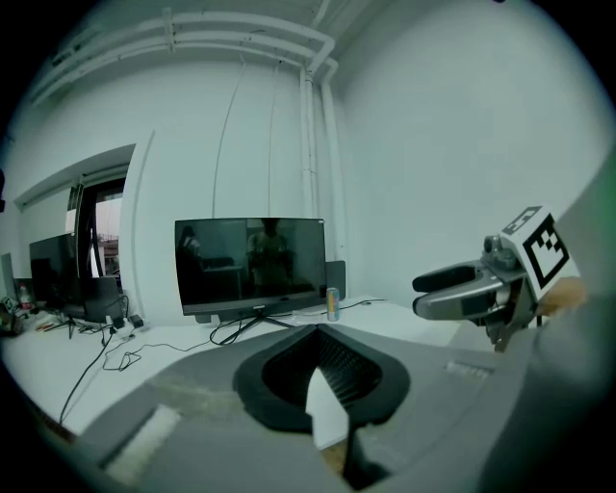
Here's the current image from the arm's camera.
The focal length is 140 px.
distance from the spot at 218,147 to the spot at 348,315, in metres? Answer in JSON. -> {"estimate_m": 1.147}
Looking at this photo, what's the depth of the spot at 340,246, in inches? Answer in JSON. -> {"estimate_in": 33.8}
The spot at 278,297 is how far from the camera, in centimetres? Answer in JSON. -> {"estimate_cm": 56.9}
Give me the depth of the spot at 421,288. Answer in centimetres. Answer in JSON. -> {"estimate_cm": 19.0}
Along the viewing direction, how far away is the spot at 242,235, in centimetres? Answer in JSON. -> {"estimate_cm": 51.6}
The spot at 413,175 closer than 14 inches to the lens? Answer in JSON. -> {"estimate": false}
